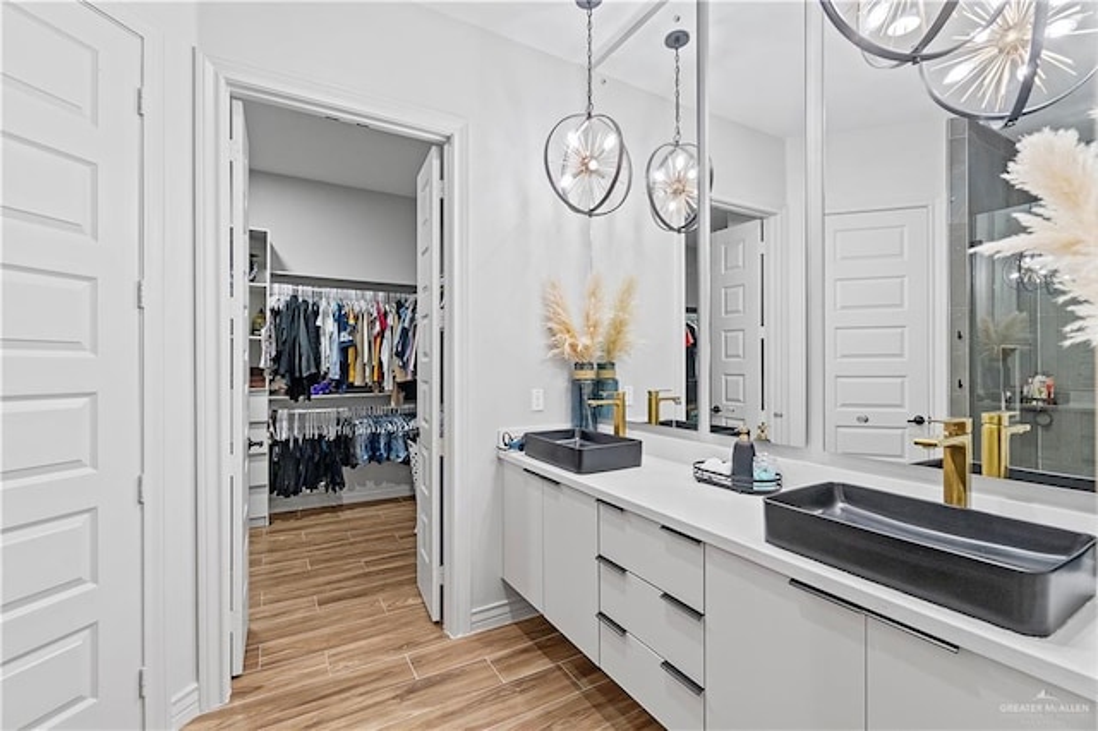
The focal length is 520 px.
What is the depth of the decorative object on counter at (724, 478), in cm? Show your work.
Edge pixels: (692, 476), (782, 476)
Actual size ≈ 31.2 cm
Size in pixels = 782 - 692 = 90 px
Depth = focal length * actual size / size in pixels = 520 * 31.2 / 90 = 180.3 cm
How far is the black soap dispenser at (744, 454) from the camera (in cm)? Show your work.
Edge pixels: (746, 428), (740, 486)
Actual size ≈ 19.9 cm
Size in pixels = sqrt((746 - 740)^2 + (486 - 428)^2) = 58 px
Depth = focal length * actual size / size in pixels = 520 * 19.9 / 58 = 178.4 cm
